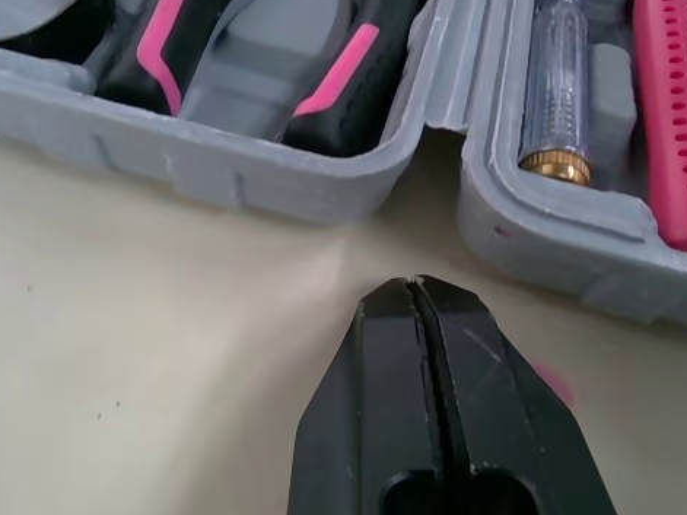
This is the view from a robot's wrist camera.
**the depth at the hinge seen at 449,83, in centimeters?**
roughly 10.3 cm

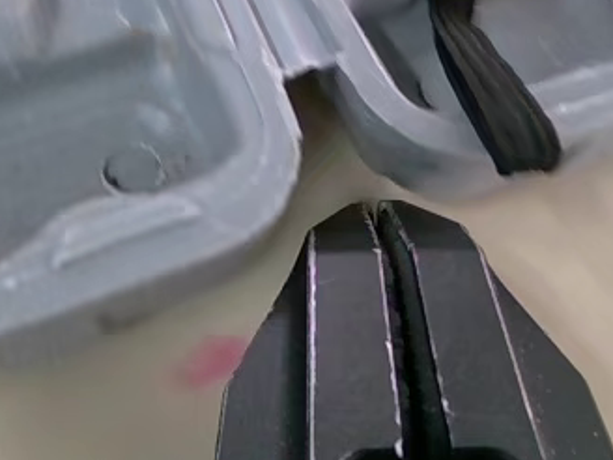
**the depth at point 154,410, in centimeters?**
roughly 9.3 cm

